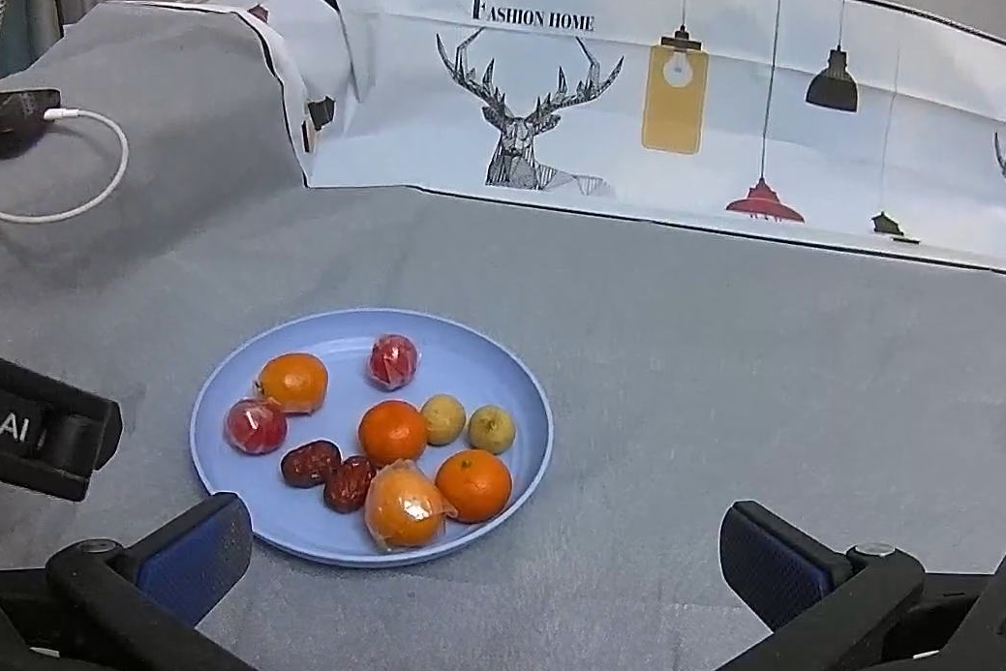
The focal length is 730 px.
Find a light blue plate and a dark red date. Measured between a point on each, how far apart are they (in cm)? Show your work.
Light blue plate: at (464, 362), depth ≈ 44.9 cm
Dark red date: at (313, 463), depth ≈ 36.7 cm
Offset in the image plane ≈ 9.1 cm
Depth offset = 44.9 − 36.7 = 8.2 cm
Straight-line distance = √(offset in the image plane² + depth offset²) = √(9.1² + 8.2²) = 12.2 cm
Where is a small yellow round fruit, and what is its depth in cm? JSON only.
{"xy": [442, 411], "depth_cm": 40.0}
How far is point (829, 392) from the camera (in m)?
0.462
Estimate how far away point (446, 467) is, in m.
0.360
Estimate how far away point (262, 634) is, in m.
0.302
